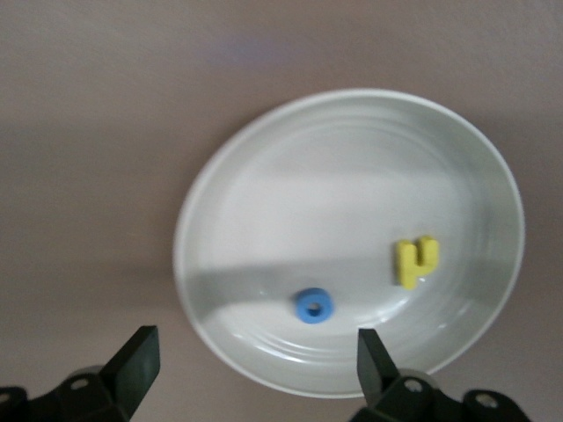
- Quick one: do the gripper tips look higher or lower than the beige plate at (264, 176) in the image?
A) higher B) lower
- B
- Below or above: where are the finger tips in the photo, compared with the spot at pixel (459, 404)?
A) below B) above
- B
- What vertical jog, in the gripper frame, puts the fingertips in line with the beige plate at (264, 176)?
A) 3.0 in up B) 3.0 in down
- A
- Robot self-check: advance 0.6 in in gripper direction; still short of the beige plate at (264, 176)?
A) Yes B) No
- A
